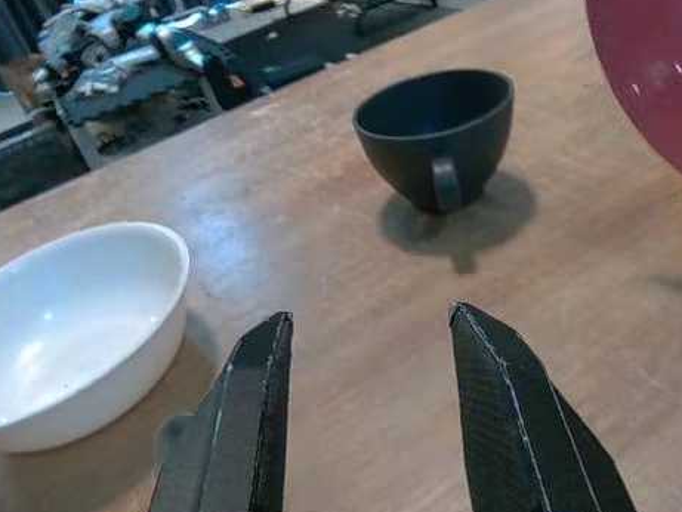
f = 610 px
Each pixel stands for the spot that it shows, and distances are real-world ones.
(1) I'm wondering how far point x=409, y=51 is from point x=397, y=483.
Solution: 0.495 m
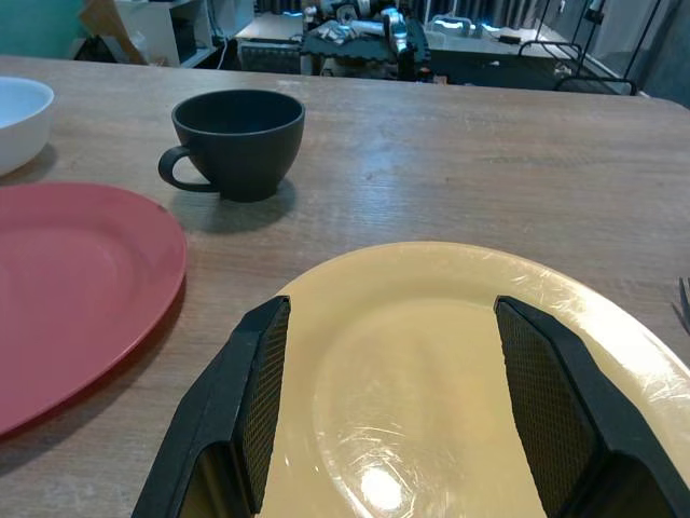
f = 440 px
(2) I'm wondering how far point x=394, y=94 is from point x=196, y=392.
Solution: 0.516 m
